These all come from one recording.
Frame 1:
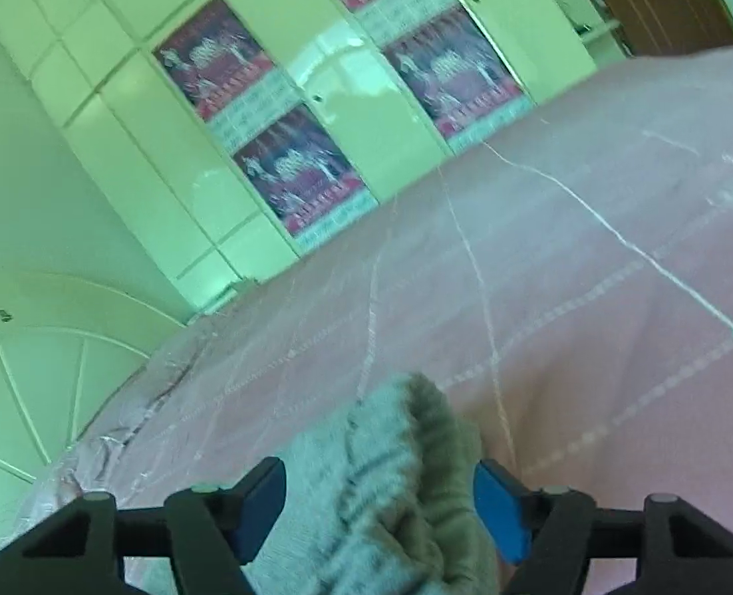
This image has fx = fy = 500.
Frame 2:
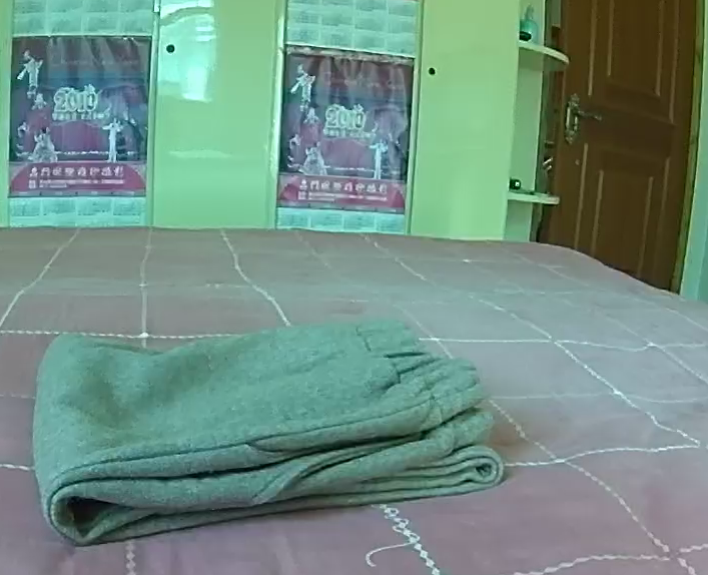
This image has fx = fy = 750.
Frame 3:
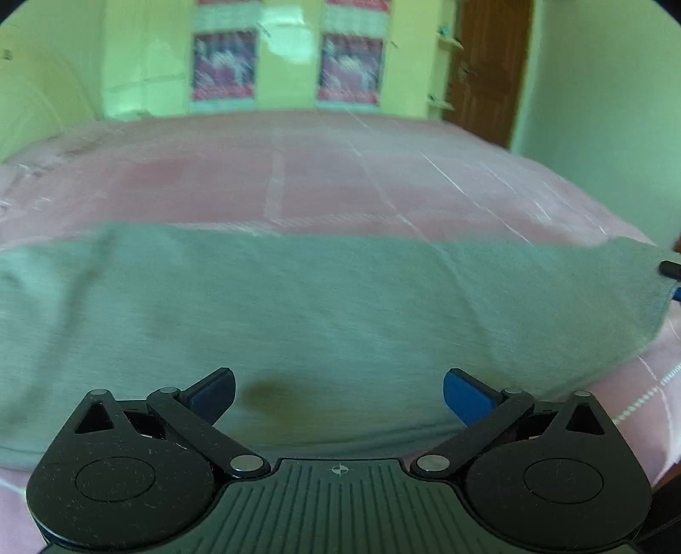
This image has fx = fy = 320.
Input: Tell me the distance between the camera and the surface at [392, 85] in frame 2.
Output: 2.20 metres
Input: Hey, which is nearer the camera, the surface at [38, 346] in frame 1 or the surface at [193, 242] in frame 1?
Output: the surface at [38, 346] in frame 1
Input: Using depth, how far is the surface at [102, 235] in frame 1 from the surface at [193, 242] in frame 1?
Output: 0.43 metres
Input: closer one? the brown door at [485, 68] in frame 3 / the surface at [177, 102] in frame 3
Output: the surface at [177, 102] in frame 3
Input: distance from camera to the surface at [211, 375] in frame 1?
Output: 0.98 metres
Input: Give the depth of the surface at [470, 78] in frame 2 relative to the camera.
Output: 2.27 metres
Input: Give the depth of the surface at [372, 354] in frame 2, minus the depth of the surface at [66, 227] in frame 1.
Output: -1.20 metres
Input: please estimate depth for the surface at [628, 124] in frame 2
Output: 2.95 metres
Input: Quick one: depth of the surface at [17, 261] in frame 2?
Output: 1.08 metres
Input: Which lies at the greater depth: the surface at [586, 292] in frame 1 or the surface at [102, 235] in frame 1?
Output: the surface at [102, 235] in frame 1
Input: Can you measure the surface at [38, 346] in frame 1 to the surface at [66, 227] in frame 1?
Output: 0.64 metres
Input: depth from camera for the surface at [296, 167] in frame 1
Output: 2.03 metres
